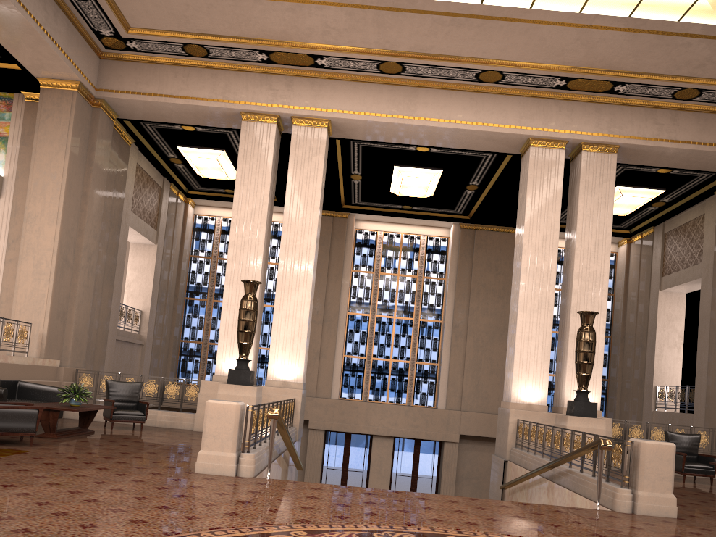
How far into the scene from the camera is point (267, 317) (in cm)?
1984

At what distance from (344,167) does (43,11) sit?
7.36 m

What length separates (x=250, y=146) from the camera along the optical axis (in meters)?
13.1

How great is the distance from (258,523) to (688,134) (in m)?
11.9

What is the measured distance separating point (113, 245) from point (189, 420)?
16.0ft

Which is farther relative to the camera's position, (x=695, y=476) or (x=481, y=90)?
(x=481, y=90)

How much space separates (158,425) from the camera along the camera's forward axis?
39.1ft

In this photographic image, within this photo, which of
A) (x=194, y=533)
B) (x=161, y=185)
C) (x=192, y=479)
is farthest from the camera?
(x=161, y=185)

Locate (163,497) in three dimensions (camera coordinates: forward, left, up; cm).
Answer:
(532, 169, -197)

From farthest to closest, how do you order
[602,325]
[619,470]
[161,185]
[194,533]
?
[161,185] → [602,325] → [619,470] → [194,533]

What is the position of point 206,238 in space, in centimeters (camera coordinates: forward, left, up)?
(2030, 476, 93)

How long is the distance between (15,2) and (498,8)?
7.45 m

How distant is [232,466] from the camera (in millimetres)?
6815

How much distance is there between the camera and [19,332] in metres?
11.1

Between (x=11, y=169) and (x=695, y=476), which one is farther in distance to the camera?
(x=11, y=169)

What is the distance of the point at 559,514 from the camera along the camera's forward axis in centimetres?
626

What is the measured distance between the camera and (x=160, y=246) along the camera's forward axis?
17.9m

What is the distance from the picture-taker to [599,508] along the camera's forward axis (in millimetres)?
6799

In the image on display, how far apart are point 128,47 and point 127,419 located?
718 centimetres

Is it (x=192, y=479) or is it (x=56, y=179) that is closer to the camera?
(x=192, y=479)

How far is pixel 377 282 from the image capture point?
20.0 metres

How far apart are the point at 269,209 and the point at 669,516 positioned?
909 centimetres

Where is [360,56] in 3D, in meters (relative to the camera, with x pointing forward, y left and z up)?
(12.43, -0.04, 3.91)
